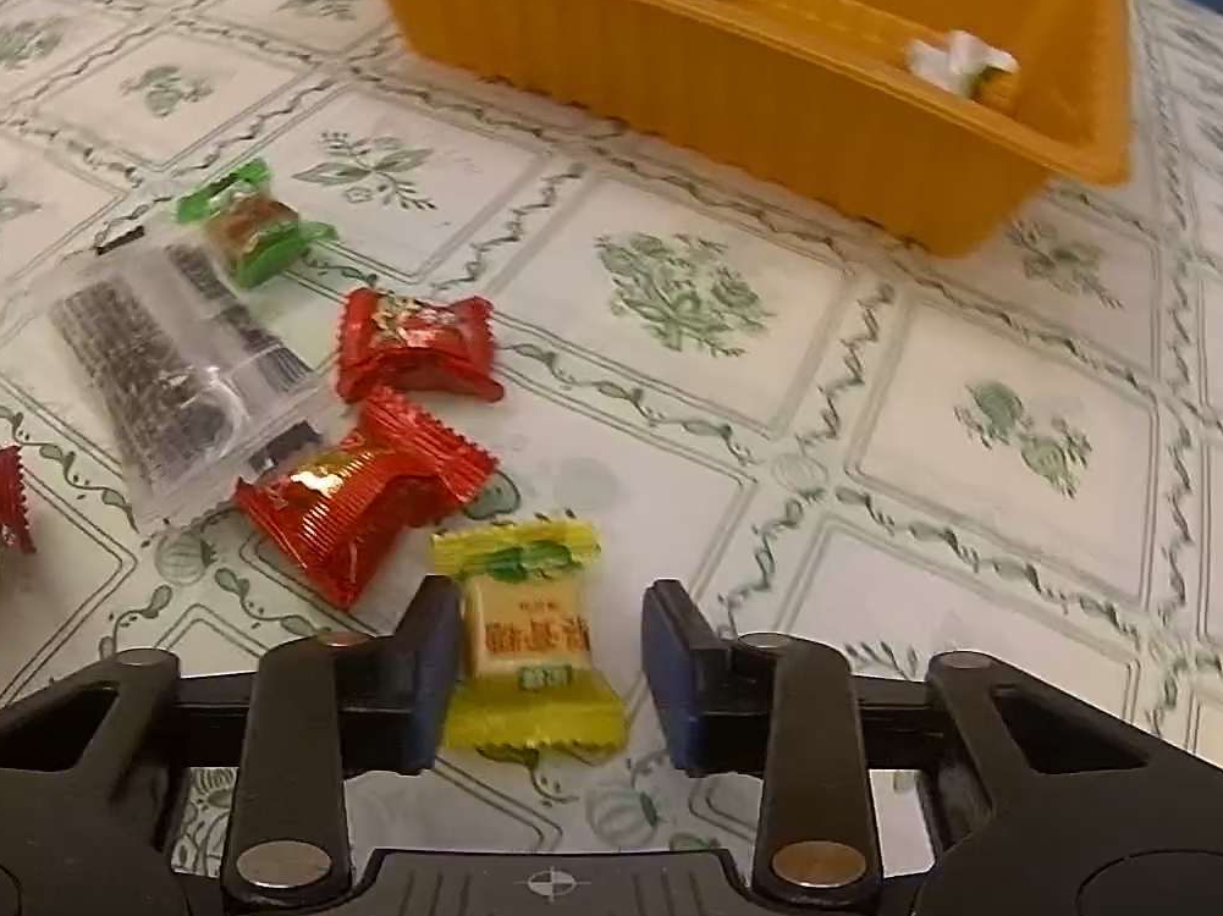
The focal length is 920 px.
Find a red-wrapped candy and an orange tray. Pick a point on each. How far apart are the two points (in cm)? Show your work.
Red-wrapped candy: at (413, 345), depth ≈ 20.0 cm
Orange tray: at (780, 75), depth ≈ 23.4 cm
Difference across the image ≈ 11.9 cm
Depth difference = 23.4 - 20.0 = 3.4 cm
Straight-line distance = √(difference across the image² + depth difference²) = √(11.9² + 3.4²) = 12.4 cm
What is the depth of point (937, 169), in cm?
23.1
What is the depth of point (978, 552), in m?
0.189
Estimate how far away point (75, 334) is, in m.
0.197
